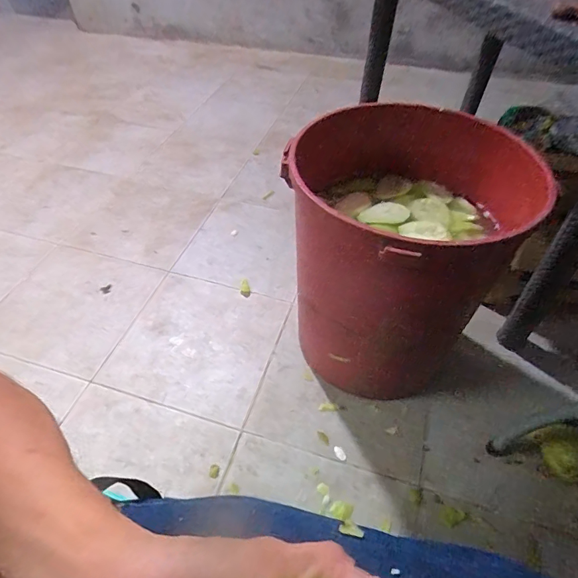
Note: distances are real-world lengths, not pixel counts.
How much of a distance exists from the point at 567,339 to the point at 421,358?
0.607m

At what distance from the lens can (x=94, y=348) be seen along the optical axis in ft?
3.530

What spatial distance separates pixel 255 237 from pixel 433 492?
0.848 m

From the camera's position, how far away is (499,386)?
3.349ft

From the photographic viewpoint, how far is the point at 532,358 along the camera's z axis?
1.149 metres

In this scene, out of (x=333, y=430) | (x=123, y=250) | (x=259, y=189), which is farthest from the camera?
(x=259, y=189)

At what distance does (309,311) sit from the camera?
0.862 metres

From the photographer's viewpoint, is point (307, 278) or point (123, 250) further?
point (123, 250)

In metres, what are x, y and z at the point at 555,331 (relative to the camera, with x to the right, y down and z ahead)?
(0.724, 0.116, 1.116)

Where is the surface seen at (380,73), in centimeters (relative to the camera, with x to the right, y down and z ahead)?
(33.3, -78.9, 150.2)

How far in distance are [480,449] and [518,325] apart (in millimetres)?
403

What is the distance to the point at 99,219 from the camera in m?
1.405

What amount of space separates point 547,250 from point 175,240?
1051 mm

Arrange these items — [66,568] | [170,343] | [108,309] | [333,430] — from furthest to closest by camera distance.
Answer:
1. [108,309]
2. [170,343]
3. [333,430]
4. [66,568]

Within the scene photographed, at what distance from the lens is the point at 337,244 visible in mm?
639

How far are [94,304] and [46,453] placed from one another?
39.65 inches

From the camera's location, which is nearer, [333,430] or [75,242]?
[333,430]

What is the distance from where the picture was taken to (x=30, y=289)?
46.32 inches

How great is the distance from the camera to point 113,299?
3.917ft

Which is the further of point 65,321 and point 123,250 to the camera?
point 123,250

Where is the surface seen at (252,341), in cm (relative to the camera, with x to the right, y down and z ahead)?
(-9.6, 13.7, 106.6)

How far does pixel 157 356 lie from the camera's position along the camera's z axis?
1040mm

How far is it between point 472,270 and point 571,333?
2.501ft
